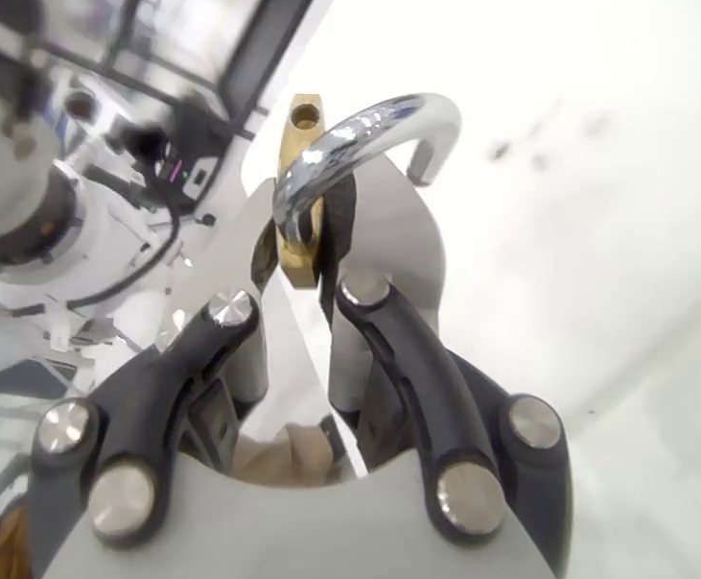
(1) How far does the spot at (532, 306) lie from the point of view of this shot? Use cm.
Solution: The spot at (532, 306) sits about 21 centimeters away.
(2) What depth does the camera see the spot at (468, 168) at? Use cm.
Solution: Somewhere near 24 centimeters.
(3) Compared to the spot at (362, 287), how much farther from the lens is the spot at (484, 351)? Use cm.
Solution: Roughly 13 centimeters farther from the camera.
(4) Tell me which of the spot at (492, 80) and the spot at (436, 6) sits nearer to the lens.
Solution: The spot at (492, 80) is closer to the camera.
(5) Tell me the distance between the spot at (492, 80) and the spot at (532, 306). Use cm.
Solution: Somewhere around 12 centimeters.
